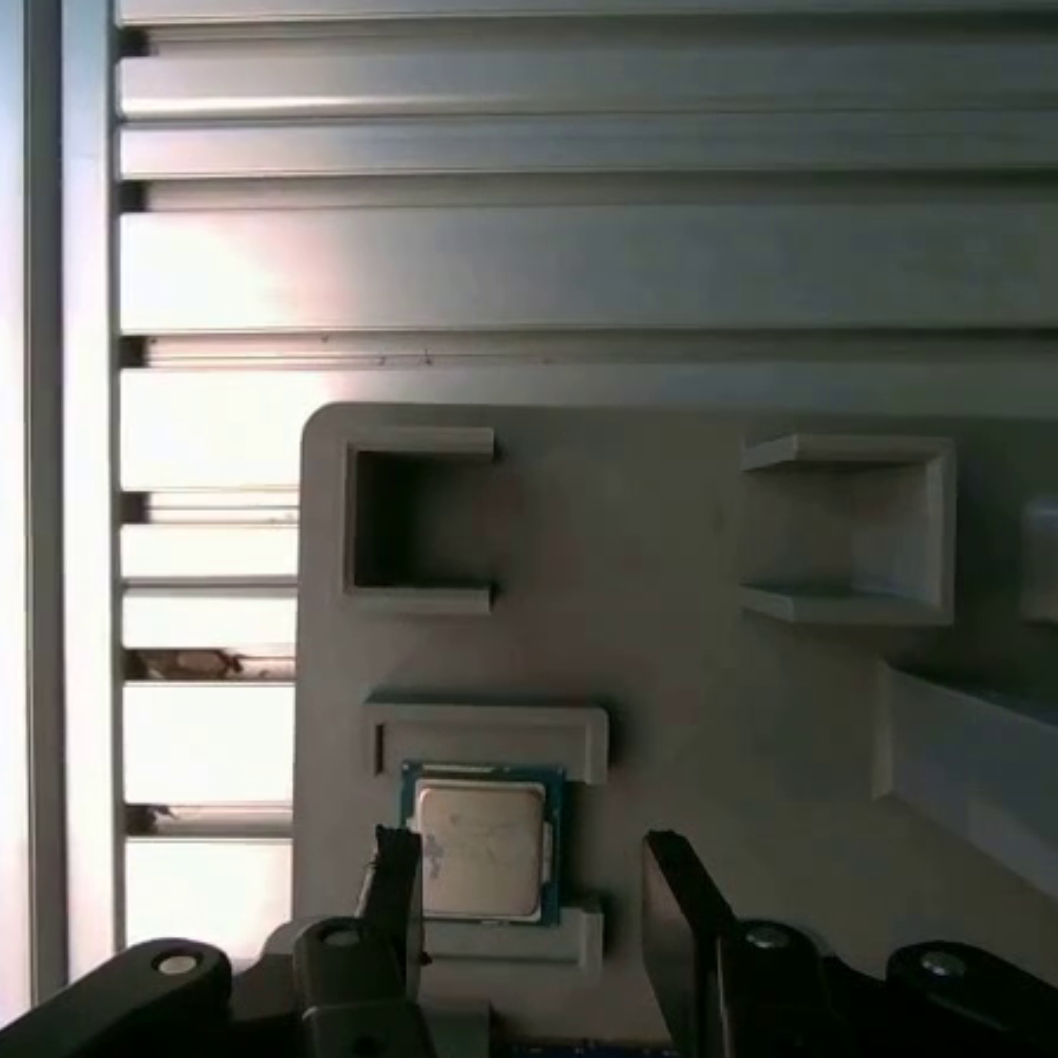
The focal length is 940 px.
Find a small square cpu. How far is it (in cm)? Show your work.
Pixel: (485, 823)
Endpoints: (477, 922), (483, 766)
Size in the image = sqrt((483 - 477)**2 + (922 - 766)**2) = 156 px
Actual size ~ 3.6 cm
Depth = focal length * actual size / size in the image = 940 * 3.6 / 156 = 21.7 cm
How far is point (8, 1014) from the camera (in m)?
0.234
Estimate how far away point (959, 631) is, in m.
0.226
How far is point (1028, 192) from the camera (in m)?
0.232
